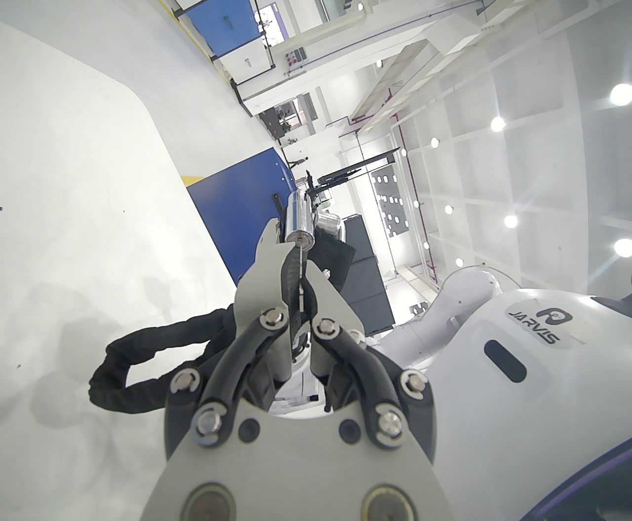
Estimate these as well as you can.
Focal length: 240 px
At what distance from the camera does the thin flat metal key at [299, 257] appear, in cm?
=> 12.9 centimeters
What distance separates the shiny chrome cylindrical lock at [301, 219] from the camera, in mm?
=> 145 millimeters
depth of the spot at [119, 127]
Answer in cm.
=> 38.6 centimeters
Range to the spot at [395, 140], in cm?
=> 698.1 centimeters
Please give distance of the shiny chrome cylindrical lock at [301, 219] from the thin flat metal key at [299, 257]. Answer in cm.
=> 2.9 centimeters
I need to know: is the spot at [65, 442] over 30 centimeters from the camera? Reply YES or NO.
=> NO
